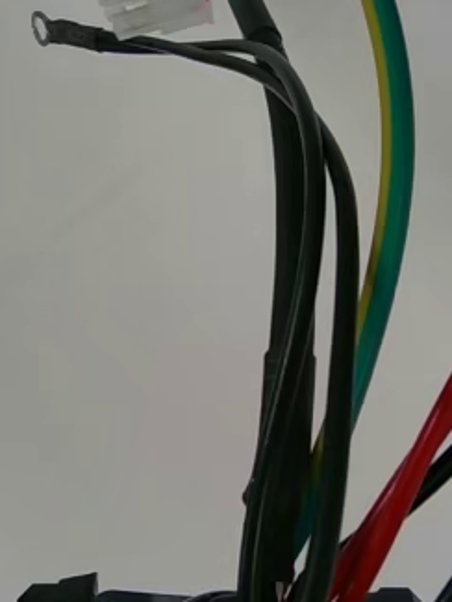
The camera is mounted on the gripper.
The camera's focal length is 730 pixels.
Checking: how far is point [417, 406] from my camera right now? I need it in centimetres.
28.8cm
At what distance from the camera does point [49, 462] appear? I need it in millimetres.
369mm
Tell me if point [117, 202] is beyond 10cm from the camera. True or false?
True
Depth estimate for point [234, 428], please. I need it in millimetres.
323mm
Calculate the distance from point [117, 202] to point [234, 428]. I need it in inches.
4.8in
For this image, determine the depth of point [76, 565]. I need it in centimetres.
36.0cm
